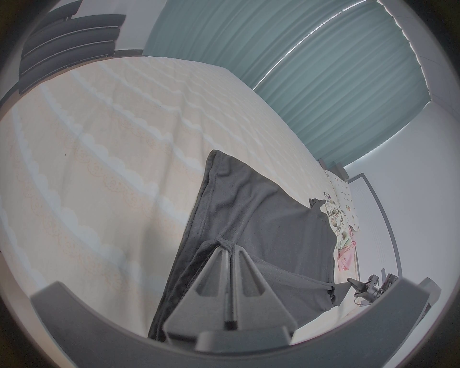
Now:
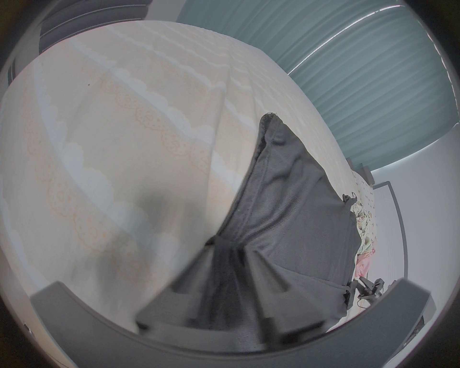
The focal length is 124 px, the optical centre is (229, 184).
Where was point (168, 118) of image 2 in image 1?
[126, 179]
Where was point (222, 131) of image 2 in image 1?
[169, 180]
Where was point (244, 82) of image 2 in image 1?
[195, 120]
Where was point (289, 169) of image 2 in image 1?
[233, 197]
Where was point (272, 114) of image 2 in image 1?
[216, 151]
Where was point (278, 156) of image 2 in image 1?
[222, 188]
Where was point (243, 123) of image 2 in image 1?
[189, 166]
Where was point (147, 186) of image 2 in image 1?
[120, 233]
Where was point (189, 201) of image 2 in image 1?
[147, 239]
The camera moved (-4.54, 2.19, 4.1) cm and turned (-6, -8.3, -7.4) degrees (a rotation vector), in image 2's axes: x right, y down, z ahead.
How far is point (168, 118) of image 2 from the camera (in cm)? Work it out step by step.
Match in image 1: (126, 179)
Lens distortion: too large to triangulate
Estimated depth ≈ 8.7 cm
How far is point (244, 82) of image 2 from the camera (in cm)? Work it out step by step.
Match in image 1: (195, 120)
Lens distortion: too large to triangulate
Estimated depth ≈ 18.8 cm
